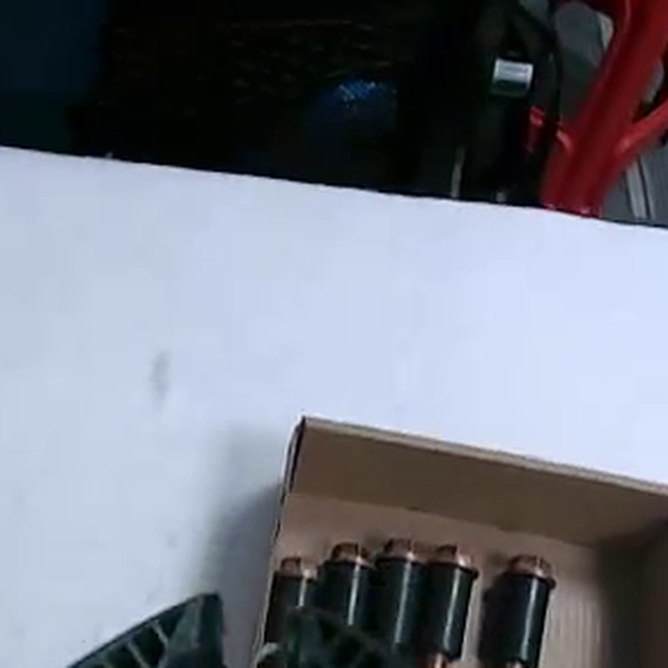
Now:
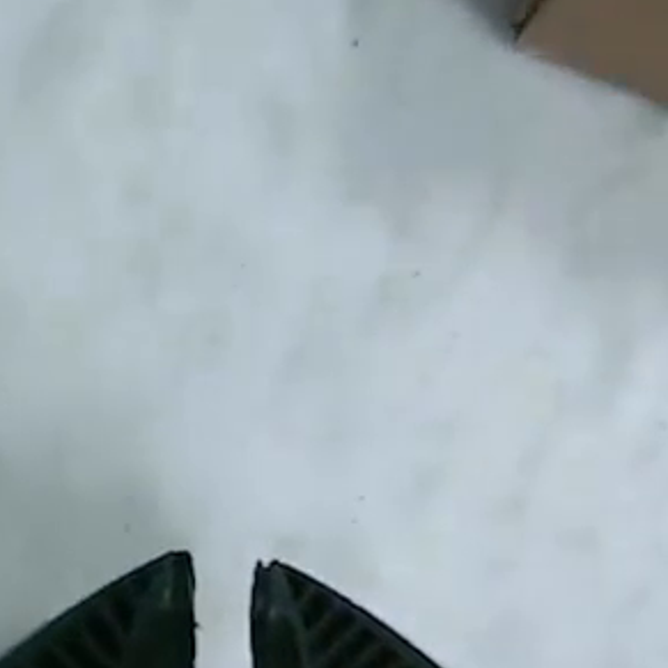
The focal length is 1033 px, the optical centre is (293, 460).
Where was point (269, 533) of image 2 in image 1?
out of view
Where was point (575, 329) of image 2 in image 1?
out of view
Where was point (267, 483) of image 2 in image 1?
out of view
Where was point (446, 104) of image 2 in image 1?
out of view
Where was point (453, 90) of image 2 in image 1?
out of view
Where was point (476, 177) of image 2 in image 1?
out of view
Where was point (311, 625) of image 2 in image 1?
on the gripper
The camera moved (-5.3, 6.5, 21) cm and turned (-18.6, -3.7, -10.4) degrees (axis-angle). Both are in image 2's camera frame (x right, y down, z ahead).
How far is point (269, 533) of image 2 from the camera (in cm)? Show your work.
Same point in image 1: out of view, so can't triangulate
Depth: about 14.8 cm
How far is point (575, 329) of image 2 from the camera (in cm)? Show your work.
Same point in image 1: out of view, so can't triangulate
Depth: about 15.8 cm
